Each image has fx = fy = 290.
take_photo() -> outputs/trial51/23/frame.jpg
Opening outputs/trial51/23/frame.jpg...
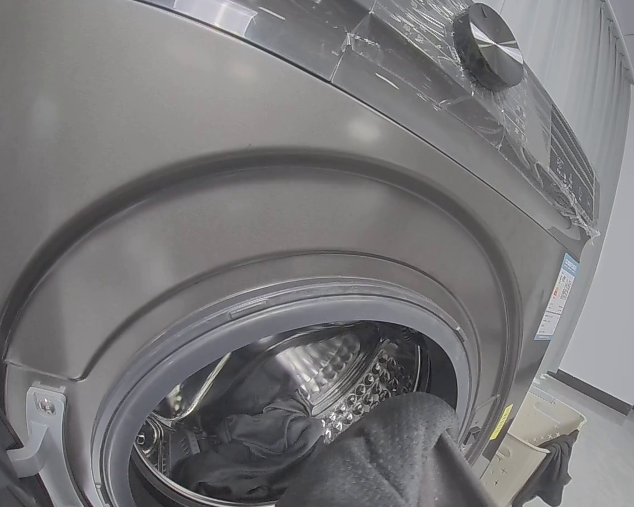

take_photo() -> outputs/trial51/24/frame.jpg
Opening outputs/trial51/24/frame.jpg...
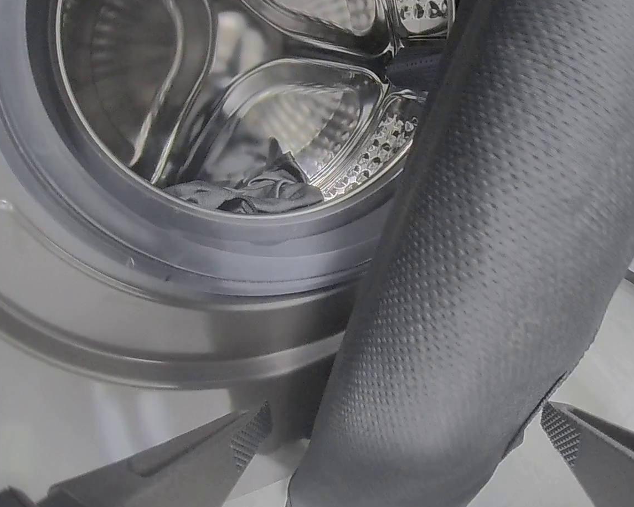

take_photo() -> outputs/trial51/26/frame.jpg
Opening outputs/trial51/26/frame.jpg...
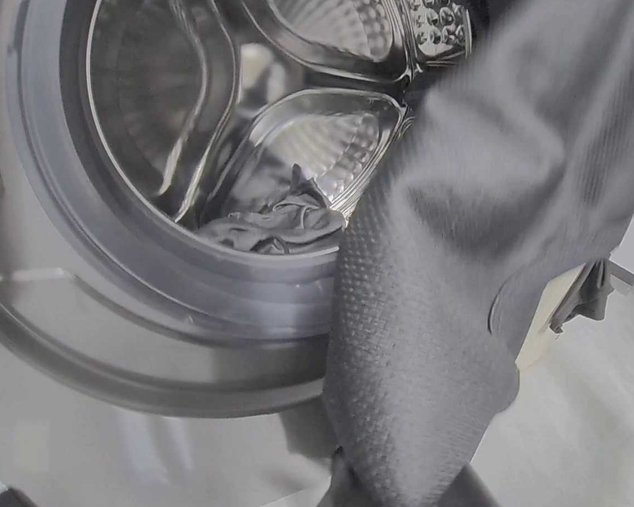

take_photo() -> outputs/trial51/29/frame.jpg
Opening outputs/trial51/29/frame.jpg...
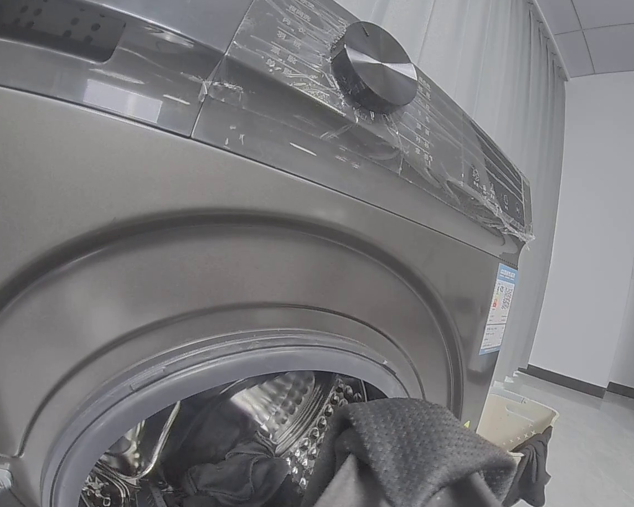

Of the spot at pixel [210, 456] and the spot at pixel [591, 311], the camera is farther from the spot at pixel [591, 311].
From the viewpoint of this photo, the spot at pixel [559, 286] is 1732 mm away.
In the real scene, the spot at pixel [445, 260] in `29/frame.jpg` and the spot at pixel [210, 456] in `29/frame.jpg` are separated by 527 mm, point to point.
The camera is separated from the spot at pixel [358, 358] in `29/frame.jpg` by 193 mm.
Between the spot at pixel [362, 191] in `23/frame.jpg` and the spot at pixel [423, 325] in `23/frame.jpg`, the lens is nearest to the spot at pixel [362, 191] in `23/frame.jpg`.
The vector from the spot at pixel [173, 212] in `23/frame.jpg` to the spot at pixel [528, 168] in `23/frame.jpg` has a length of 232 mm.
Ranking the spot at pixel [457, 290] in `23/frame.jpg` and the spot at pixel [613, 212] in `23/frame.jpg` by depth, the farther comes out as the spot at pixel [613, 212] in `23/frame.jpg`.
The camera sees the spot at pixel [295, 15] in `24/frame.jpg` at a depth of 327 mm.
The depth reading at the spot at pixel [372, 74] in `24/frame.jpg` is 431 mm.
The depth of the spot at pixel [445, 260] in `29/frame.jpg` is 220 mm.
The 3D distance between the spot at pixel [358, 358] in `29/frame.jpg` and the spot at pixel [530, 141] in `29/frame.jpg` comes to 1965 mm.
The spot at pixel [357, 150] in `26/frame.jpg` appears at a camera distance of 478 mm.
